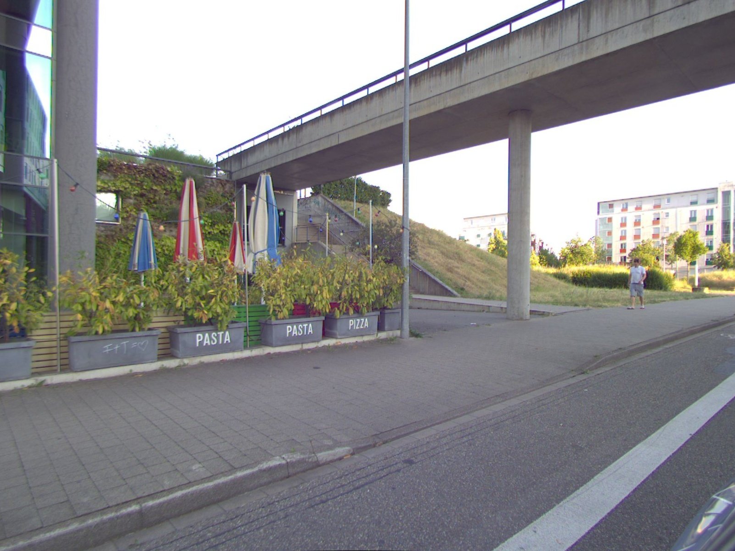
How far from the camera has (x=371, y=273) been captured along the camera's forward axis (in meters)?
8.30

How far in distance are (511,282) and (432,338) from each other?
4.59 m

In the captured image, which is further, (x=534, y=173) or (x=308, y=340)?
(x=534, y=173)

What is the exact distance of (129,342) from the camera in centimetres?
581

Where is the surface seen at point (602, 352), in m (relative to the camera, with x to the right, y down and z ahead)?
(3.81, 1.21, 7.46)

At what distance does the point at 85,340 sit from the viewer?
5520 millimetres

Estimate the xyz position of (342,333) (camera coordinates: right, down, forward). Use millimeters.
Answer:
(-453, 990, 8183)

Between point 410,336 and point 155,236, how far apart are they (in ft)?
47.2

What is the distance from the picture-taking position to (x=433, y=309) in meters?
15.6

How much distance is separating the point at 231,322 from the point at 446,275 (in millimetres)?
16357

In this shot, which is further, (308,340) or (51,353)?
(308,340)

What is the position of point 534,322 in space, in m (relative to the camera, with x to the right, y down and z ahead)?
(4.12, 1.12, 11.33)

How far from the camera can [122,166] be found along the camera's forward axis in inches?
716

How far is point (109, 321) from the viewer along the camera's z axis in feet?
18.3

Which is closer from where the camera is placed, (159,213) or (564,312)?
(564,312)

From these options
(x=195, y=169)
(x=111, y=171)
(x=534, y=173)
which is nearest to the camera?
(x=534, y=173)

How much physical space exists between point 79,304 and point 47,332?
711mm

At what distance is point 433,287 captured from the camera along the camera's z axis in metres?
20.9

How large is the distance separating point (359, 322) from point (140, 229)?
34.9 ft

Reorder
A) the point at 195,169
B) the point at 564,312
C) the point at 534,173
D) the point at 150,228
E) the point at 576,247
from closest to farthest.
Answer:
the point at 534,173, the point at 564,312, the point at 150,228, the point at 195,169, the point at 576,247

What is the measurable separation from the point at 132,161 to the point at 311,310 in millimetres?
14205

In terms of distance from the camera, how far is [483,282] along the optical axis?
917 inches

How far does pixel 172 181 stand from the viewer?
19.4m
